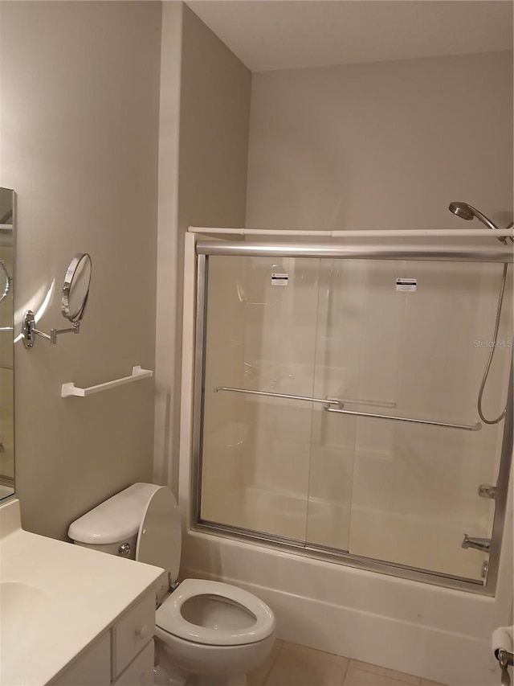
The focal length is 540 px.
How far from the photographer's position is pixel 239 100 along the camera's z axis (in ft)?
9.16

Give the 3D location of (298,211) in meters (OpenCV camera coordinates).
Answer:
(0.22, -0.70, 2.89)

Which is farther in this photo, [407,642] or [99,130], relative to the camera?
[407,642]

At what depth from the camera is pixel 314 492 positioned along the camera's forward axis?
8.82ft

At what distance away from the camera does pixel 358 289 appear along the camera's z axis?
2520 mm

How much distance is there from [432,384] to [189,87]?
173cm

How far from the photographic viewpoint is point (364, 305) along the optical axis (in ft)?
8.35

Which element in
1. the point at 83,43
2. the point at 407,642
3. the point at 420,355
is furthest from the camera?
the point at 420,355

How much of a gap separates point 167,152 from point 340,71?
1.12 metres

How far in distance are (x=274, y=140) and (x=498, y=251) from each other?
140 centimetres

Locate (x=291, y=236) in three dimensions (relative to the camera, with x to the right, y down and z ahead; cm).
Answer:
(16, -49, 248)

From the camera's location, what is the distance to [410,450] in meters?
2.71

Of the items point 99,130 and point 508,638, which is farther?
point 99,130

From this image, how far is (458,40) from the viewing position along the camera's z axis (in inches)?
95.3

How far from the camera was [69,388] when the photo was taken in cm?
178

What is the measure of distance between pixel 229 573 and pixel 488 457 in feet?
4.24

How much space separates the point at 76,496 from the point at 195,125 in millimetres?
1591

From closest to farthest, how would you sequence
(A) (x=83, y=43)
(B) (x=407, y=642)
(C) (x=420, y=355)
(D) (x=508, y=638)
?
(D) (x=508, y=638) → (A) (x=83, y=43) → (B) (x=407, y=642) → (C) (x=420, y=355)

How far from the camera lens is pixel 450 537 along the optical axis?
8.30 feet

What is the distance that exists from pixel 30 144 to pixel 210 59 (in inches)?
46.9

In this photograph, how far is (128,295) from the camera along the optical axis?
2.12 meters

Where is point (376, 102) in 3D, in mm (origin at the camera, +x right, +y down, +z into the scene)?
(597, -1203, 2717)

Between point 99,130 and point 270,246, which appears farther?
point 270,246
